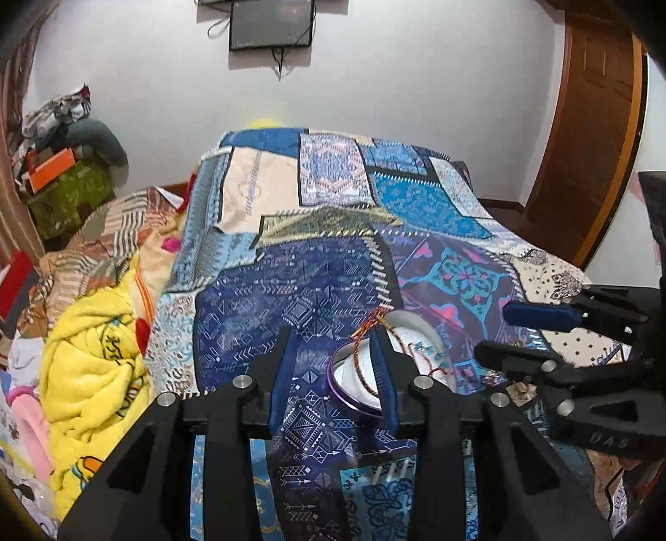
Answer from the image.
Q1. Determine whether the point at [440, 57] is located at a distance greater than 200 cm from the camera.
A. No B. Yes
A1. A

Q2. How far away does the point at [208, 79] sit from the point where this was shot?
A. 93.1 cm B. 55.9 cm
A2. A

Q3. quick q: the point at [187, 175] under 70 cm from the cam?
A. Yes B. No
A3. B

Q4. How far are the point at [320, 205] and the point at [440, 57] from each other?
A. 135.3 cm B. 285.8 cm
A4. A

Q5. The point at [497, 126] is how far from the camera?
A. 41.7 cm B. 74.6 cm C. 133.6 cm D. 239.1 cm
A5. C

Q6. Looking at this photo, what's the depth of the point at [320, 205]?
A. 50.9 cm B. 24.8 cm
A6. A

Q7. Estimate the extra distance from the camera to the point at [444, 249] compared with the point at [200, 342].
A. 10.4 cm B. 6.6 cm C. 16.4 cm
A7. A

